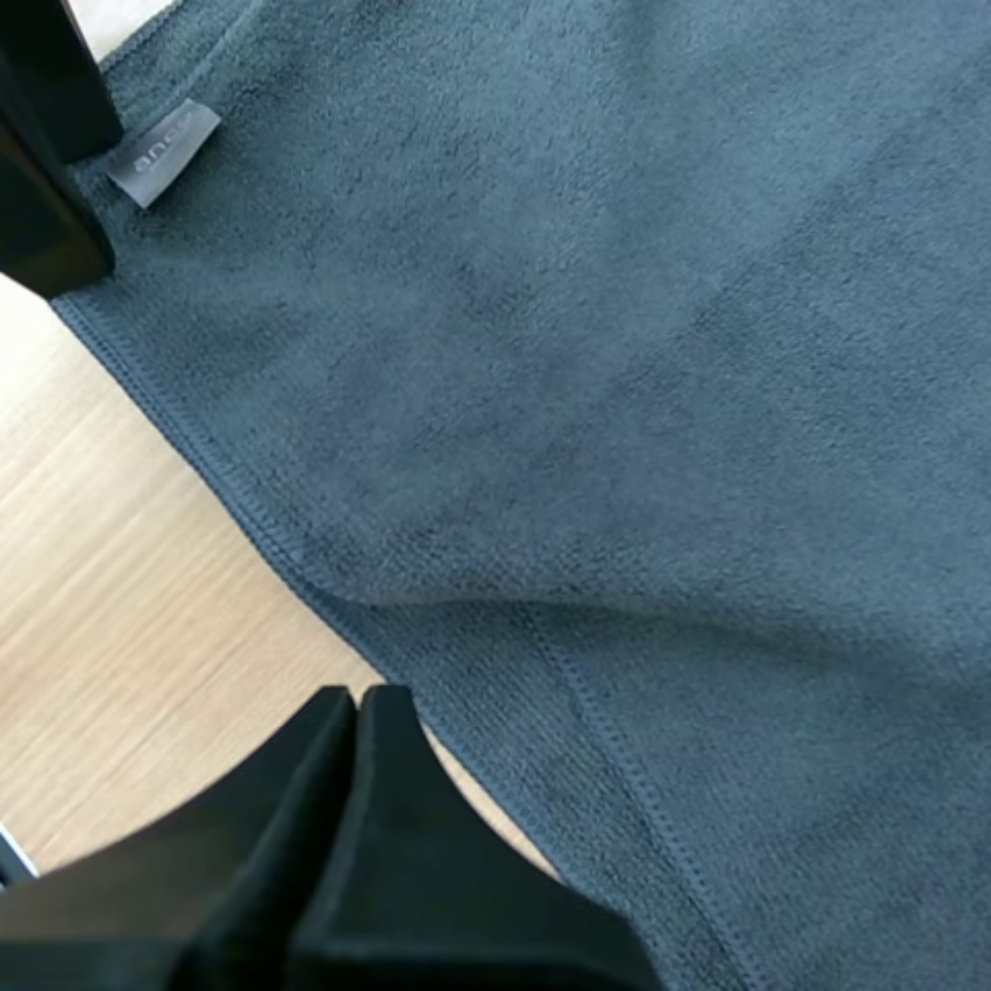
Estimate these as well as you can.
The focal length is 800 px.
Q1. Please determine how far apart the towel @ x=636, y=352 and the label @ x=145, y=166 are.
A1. 0.145 meters

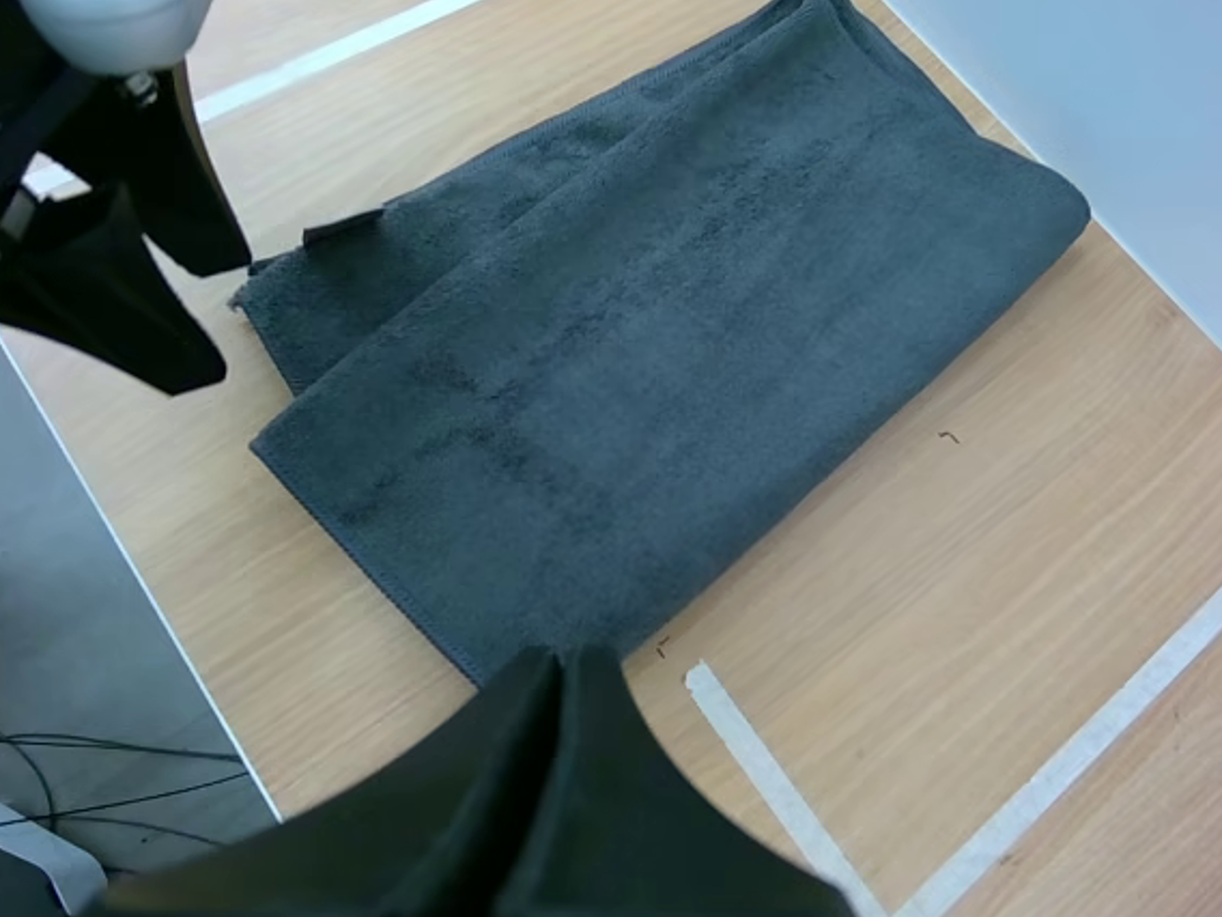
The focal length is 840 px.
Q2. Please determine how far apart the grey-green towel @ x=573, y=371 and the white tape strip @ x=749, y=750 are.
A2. 0.167 meters

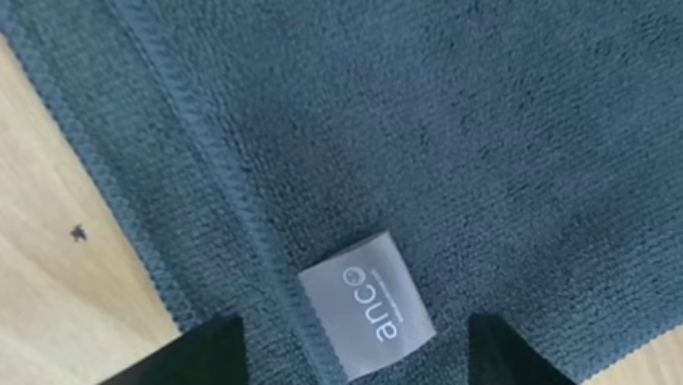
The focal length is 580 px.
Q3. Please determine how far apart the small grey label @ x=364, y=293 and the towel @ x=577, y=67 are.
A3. 0.086 meters

